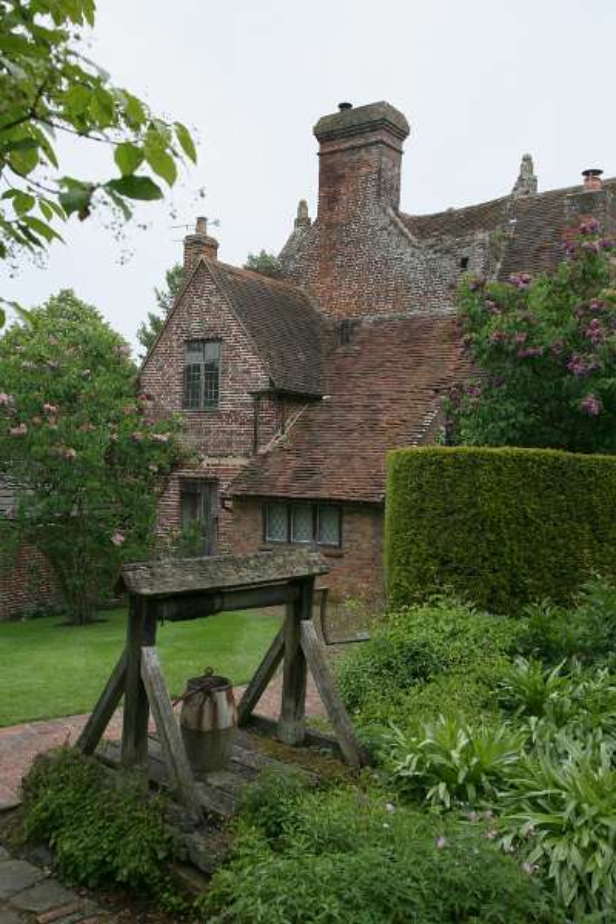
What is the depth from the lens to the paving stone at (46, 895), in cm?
491.4
